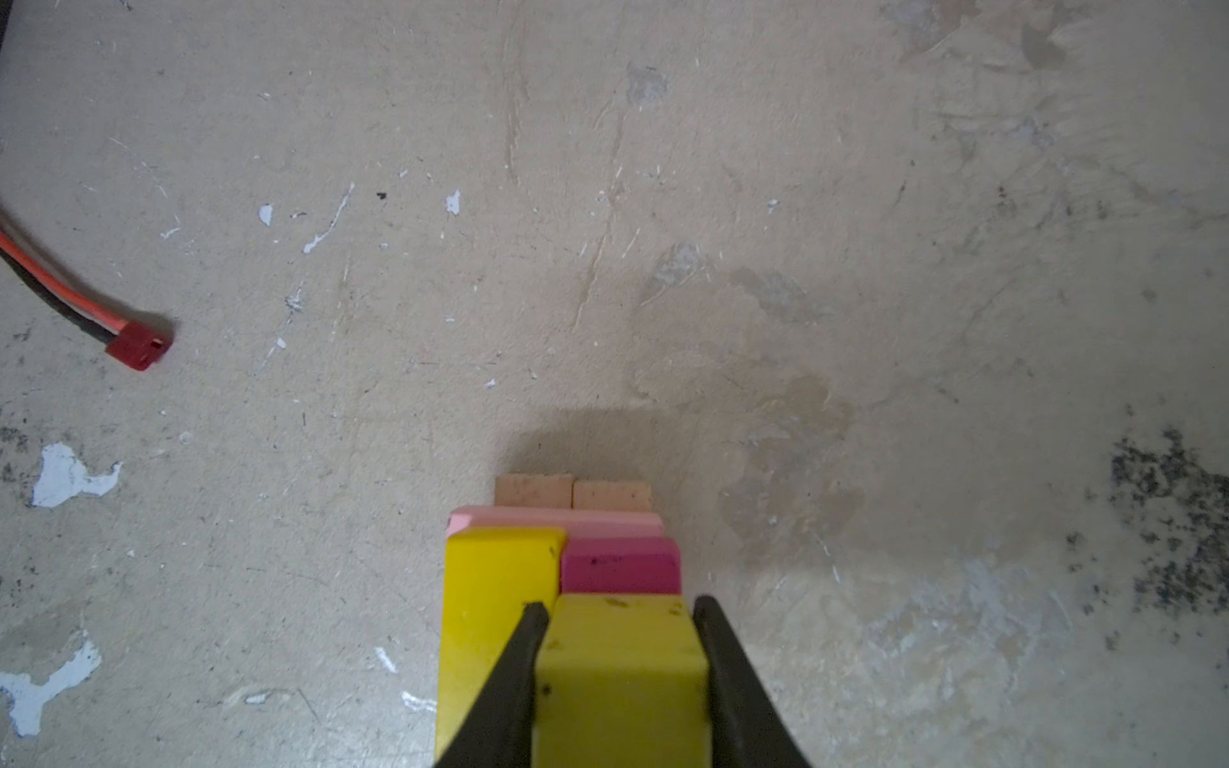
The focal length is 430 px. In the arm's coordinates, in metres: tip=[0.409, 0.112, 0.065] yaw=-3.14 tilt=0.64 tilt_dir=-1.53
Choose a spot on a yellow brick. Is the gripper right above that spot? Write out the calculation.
Yellow brick: pixel (621, 673)
Spot straight below the gripper: (608, 628)
Gap right in the picture ≈ 0.003 m
Gap up in the picture ≈ 0.002 m
Picture right, in the arm's axes = (cos(yaw), sin(yaw)) = (cos(-3.14), sin(-3.14)) = (-1.000, -0.002)
Picture up, in the arm's axes = (-sin(yaw), cos(yaw)) = (0.002, -1.000)
Move = gap right × picture right + gap up × picture up = 0.003 × (-1.000, -0.002) + 0.002 × (0.002, -1.000) = (-0.003, -0.002) m
New position = tip + move = (0.409, 0.112) + (-0.003, -0.002) = (0.406, 0.110) m
Distance to move = √((-0.003)² + (-0.002)²) = 0.004 m
Lined up (within 0.02 m)? 0.004 < 0.02, so yes
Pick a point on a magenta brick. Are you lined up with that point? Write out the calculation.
Magenta brick: pixel (634, 566)
Spot straight below the gripper: (608, 628)
Gap right in the picture ≈ 0.006 m
Gap up in the picture ≈ 0.010 m
Picture right, in the arm's axes = (cos(yaw), sin(yaw)) = (cos(-3.14), sin(-3.14)) = (-1.000, -0.002)
Picture up, in the arm's axes = (-sin(yaw), cos(yaw)) = (0.002, -1.000)
Move = gap right × picture right + gap up × picture up = 0.006 × (-1.000, -0.002) + 0.010 × (0.002, -1.000) = (-0.006, -0.010) m
New position = tip + move = (0.409, 0.112) + (-0.006, -0.010) = (0.403, 0.102) m
Distance to move = √((-0.006)² + (-0.010)²) = 0.012 m
Lined up (within 0.02 m)? 0.012 < 0.02, so yes
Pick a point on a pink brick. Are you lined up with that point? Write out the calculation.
Pink brick: pixel (586, 523)
Spot straight below the gripper: (608, 628)
Gap right in the picture ≈ -0.007 m
Gap up in the picture ≈ 0.018 m
Picture right, in the arm's axes = (cos(yaw), sin(yaw)) = (cos(-3.14), sin(-3.14)) = (-1.000, -0.002)
Picture up, in the arm's axes = (-sin(yaw), cos(yaw)) = (0.002, -1.000)
Move = gap right × picture right + gap up × picture up = -0.007 × (-1.000, -0.002) + 0.018 × (0.002, -1.000) = (0.007, -0.018) m
New position = tip + move = (0.409, 0.112) + (0.007, -0.018) = (0.416, 0.094) m
Distance to move = √(0.007² + (-0.018)²) = 0.019 m
Lined up (within 0.02 m)? 0.019 < 0.02, so yes
